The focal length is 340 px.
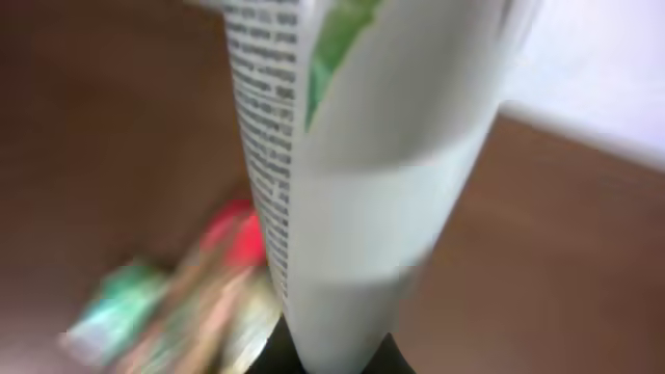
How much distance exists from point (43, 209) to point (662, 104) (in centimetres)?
68.2

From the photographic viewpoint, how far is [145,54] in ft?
1.484

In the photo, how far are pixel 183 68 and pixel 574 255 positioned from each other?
0.529 meters

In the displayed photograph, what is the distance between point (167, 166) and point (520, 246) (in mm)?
422

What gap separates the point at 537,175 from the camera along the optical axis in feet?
1.316

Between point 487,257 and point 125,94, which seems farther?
point 125,94

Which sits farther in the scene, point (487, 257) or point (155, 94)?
point (155, 94)

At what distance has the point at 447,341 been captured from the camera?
1.154 ft

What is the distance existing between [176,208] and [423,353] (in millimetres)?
317

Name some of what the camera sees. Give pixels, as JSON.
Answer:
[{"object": "white tube-like pack", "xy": [353, 187]}]

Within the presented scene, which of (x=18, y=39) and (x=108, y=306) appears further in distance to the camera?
(x=18, y=39)

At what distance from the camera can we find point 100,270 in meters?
0.372

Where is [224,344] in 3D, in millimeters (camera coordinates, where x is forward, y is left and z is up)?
(312, 97, -148)

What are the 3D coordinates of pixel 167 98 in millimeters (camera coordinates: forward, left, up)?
(433, 209, 113)

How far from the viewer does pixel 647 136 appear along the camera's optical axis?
38.2 cm

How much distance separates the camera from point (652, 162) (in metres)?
0.404

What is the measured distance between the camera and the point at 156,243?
381 millimetres

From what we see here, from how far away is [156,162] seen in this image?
40.9 centimetres
